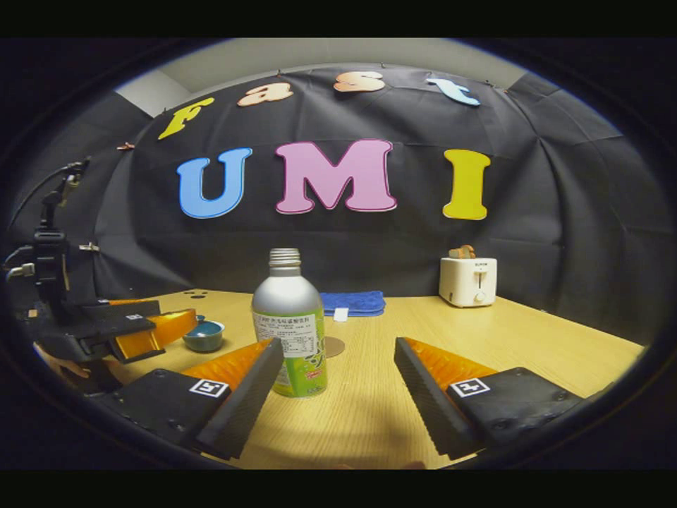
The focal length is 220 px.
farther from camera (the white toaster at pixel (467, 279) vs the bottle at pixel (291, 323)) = The white toaster.
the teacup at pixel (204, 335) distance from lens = 265 mm.
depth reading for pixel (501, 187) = 571 mm.
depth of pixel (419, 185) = 614 mm.
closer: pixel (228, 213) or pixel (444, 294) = Pixel (444, 294).
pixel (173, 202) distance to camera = 615 mm.
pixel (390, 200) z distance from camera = 632 mm.
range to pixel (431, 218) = 626 mm.
